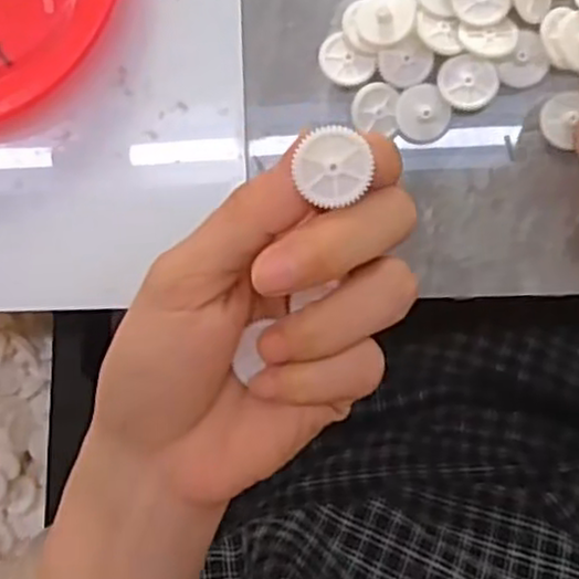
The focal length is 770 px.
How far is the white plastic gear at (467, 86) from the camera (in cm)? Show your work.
Edges: (436, 83), (499, 83)
True span ≈ 2.4 cm
Span in the image = 499 − 436 = 63 px
Depth = focal length × true span / span in the image = 770 × 2.4 / 63 = 29.3 cm
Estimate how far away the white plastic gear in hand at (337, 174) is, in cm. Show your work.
Edges: (333, 125), (333, 210)
True span ≈ 2.3 cm
Span in the image = 210 − 125 = 85 px
Depth = focal length × true span / span in the image = 770 × 2.3 / 85 = 20.8 cm
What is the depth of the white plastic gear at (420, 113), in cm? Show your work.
Edges: (423, 83), (423, 145)
True span ≈ 2.4 cm
Span in the image = 145 − 83 = 62 px
Depth = focal length × true span / span in the image = 770 × 2.4 / 62 = 29.8 cm
